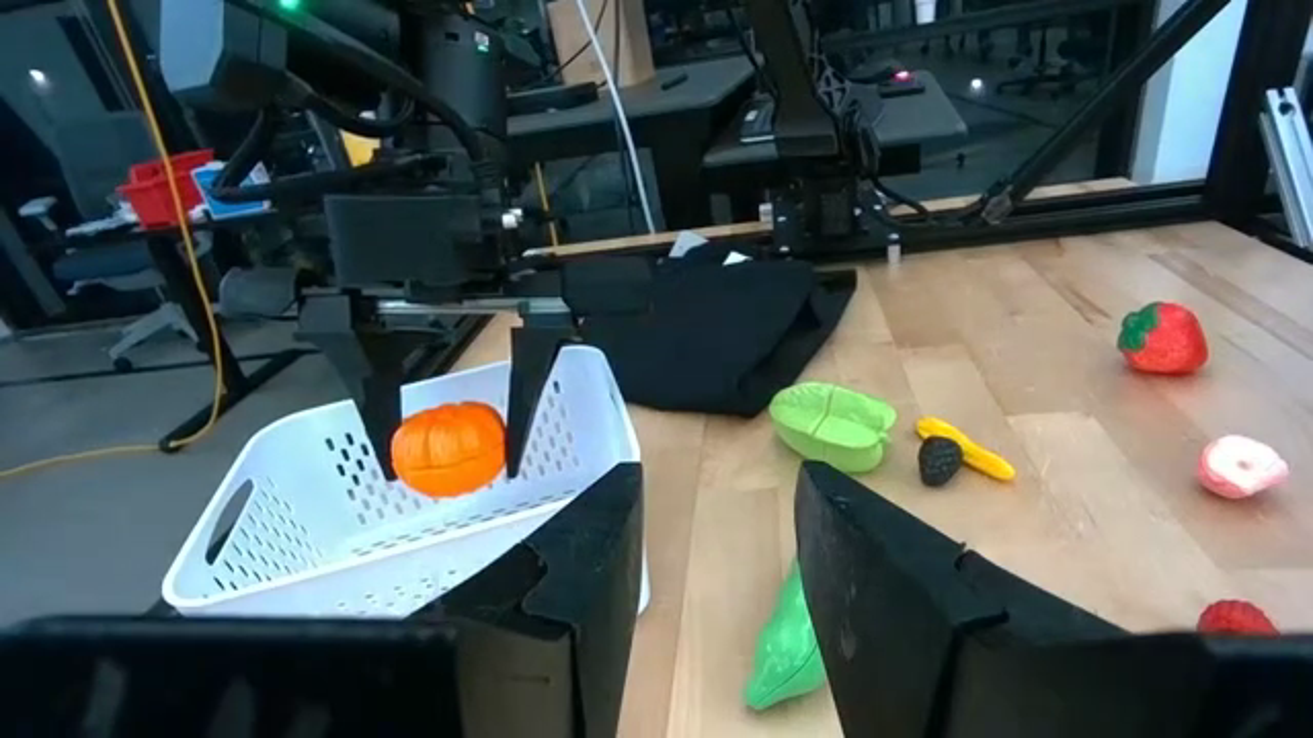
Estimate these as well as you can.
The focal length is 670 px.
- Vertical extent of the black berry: 0.7 inches.
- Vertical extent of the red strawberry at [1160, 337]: 1.6 inches.
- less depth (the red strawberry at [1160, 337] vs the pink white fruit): The pink white fruit.
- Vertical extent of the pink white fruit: 1.1 inches.
